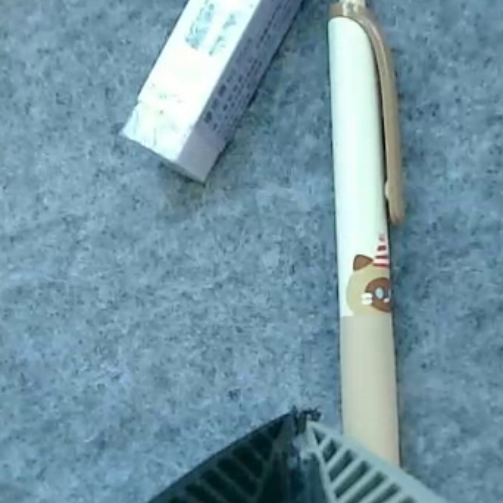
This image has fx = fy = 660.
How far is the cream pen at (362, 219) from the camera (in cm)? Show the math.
True span: about 1.3 cm
Edges: (336, 221), (400, 218)
Span in the image = sqrt((400 - 336)^2 + (221 - 218)^2) = 64 px
Depth = focal length * true span / span in the image = 660 * 1.3 / 64 = 13.4 cm
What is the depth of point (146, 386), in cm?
14.8
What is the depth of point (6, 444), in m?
0.153
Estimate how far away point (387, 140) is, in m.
0.139
